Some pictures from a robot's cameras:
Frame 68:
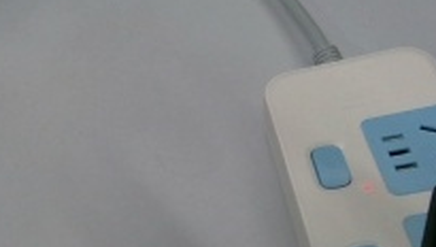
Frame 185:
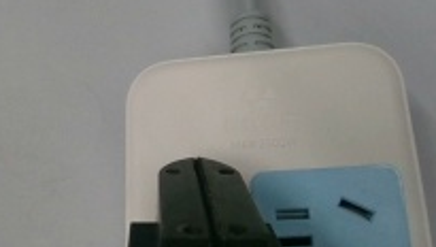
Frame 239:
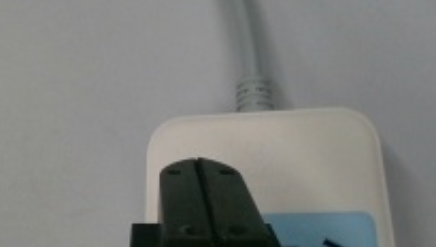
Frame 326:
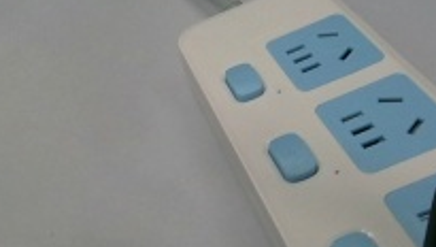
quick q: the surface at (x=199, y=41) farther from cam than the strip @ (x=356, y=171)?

yes

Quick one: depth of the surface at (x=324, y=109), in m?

~0.171 meters

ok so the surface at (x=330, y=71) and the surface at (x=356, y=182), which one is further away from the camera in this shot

the surface at (x=330, y=71)

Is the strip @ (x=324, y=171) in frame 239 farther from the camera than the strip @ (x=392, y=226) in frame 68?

no

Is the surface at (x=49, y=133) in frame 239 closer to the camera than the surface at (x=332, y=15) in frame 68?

yes

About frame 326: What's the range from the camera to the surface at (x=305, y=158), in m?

~0.157 meters

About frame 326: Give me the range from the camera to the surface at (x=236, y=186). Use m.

~0.191 meters

